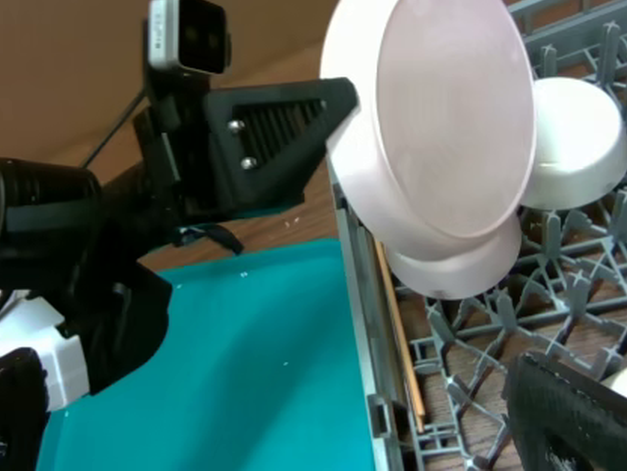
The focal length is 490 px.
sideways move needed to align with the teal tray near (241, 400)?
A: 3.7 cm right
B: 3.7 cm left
B
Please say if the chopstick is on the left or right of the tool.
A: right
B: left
A
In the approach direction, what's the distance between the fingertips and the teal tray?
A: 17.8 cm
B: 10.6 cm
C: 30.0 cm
C
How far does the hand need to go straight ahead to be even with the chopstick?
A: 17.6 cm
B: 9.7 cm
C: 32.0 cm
C
